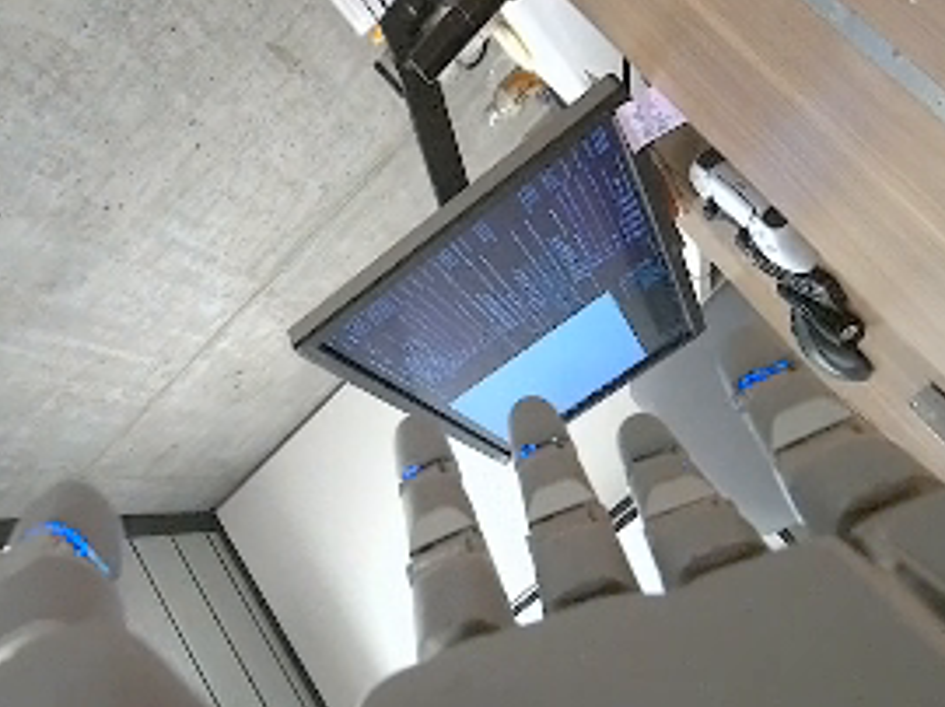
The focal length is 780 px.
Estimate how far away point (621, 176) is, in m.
0.767
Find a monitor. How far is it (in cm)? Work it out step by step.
Position in the image: (523, 302)
Opposite edges: (403, 406), (662, 193)
Apparent span = √((662 - 403)² + (406 - 193)²) = 335 px
Real span ≈ 36.6 cm
Distance = focal length · real span / apparent span = 780 · 36.6 / 335 = 85.2 cm
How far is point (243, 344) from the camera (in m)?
2.075
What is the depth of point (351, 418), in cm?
265.5
